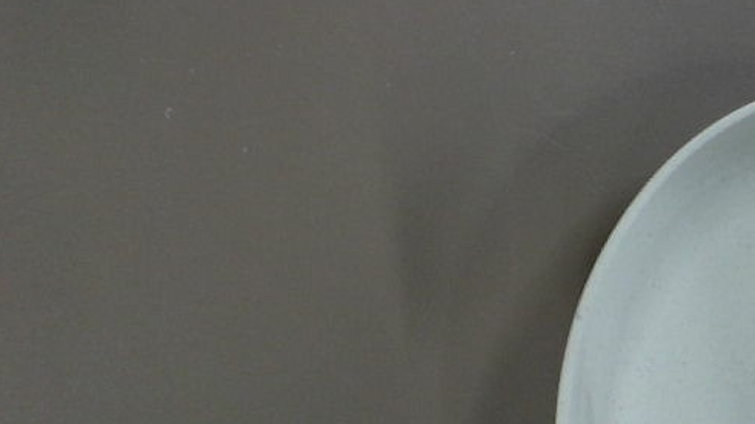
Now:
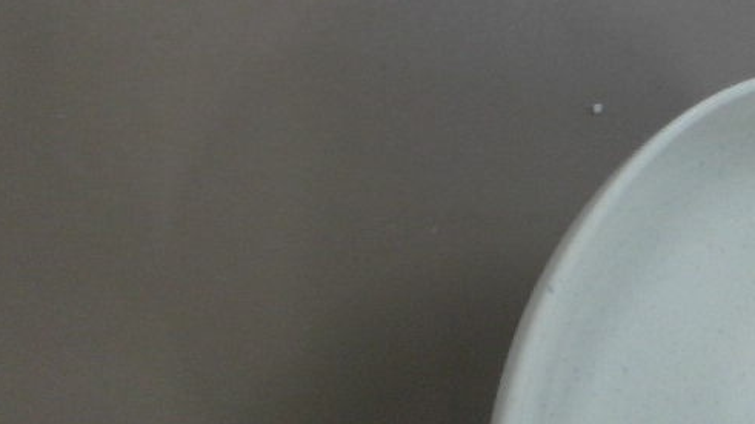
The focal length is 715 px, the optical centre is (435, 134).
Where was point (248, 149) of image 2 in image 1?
[677, 55]
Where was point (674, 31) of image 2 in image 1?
out of view
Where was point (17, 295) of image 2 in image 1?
[531, 206]
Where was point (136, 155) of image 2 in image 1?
[591, 76]
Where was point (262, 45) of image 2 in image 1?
out of view
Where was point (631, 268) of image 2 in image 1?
out of view
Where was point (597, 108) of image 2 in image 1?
out of view
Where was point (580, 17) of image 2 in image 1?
out of view
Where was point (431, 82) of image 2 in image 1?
out of view
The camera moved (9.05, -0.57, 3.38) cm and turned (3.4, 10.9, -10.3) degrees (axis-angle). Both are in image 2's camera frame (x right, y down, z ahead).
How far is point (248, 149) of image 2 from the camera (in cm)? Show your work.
Same point in image 1: (677, 55)
Lens distortion: small
Without the rotation = (677, 55) rotated by (-3.4, -10.9, 10.3) degrees = (539, 131)
Parallax in x = 539 - 248 = 291 px
Pixels from centre = 539 - 435 = 104 px
Depth = (focal length * move right - pixels from centre * move ahead) / parallax = (715 * 9.05 - 104 * 3.38) / 291 = (6470.75 - 351.52) / 291 = 6119.23 / 291 = 21.0 cm
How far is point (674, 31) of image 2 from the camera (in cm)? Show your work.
Same point in image 1: out of view, so can't triangulate
Estimated depth ≈ 27.1 cm
